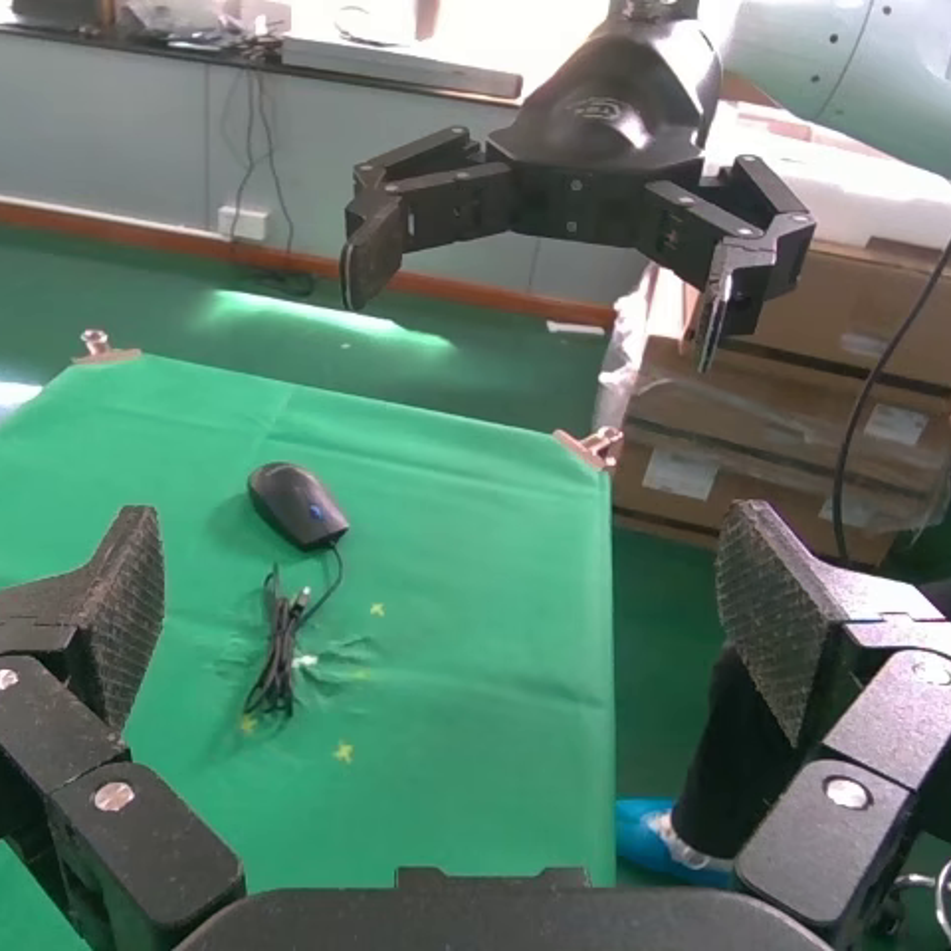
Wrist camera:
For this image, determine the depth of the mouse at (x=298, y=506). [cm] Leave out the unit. 73.8
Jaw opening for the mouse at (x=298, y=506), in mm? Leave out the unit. 59
